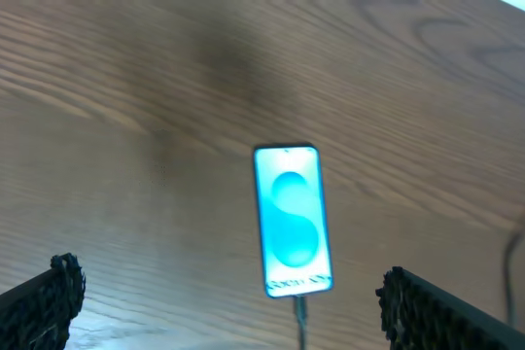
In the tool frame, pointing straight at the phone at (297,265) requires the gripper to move down.
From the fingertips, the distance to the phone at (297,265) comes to 25.2cm.
